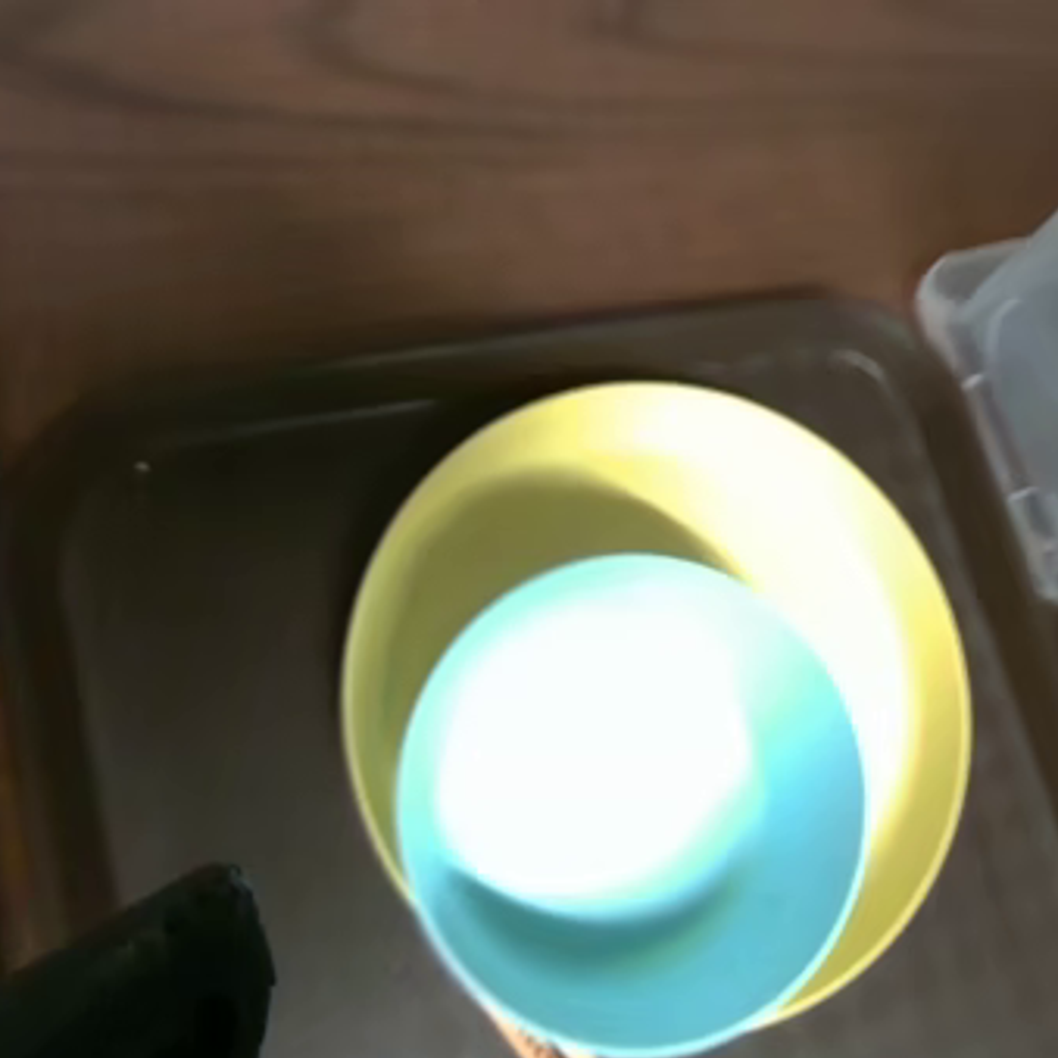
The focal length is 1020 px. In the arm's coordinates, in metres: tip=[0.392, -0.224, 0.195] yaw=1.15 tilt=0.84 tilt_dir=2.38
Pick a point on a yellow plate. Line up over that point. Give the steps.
Yellow plate: pixel (631, 466)
Going straight down, the gripper lands at: (443, 906)
Error right in the image ~ 0.052 m
Error up in the image ~ 0.131 m
Image right, in the arm's axes = (cos(yaw), sin(yaw)) = (cos(1.15), sin(1.15)) = (0.408, 0.913)
Image up, in the arm's axes = (-sin(yaw), cos(yaw)) = (-0.913, 0.408)
Move = error right * image right + error up * image up = 0.052 * (0.408, 0.913) + 0.131 * (-0.913, 0.408) = (-0.098, 0.101) m
Goal = tip + move = (0.392, -0.224) + (-0.098, 0.101) = (0.294, -0.123) m
Distance to move = sqrt((-0.098)**2 + 0.101**2) = 0.141 m
Already lined up (within 0.02 m)? 0.141 >= 0.02, so no
